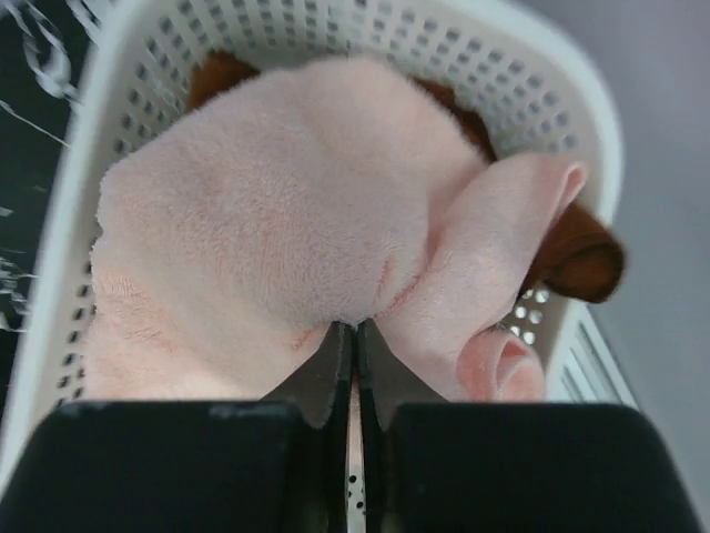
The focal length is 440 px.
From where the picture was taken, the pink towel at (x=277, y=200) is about 0.16m away.
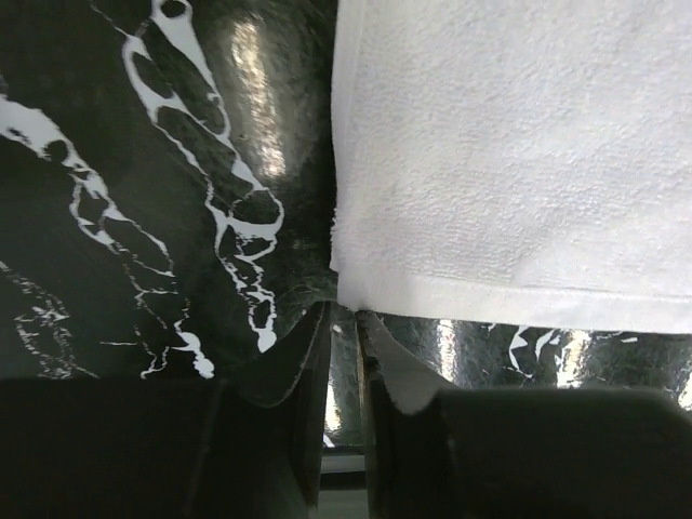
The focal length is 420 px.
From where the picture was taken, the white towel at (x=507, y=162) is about 0.13m away.
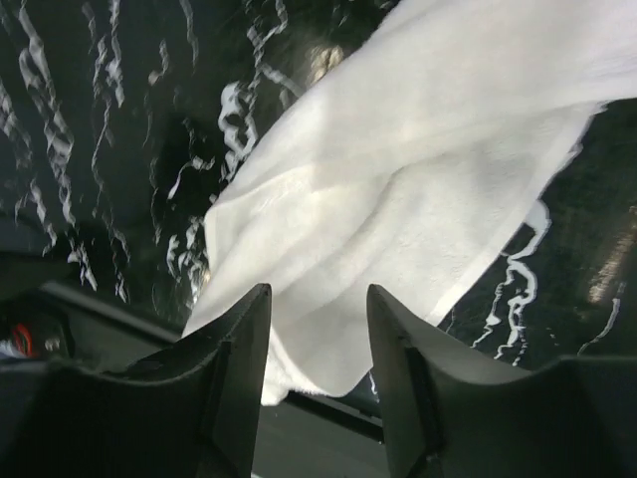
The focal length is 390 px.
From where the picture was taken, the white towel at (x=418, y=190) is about 0.21m away.
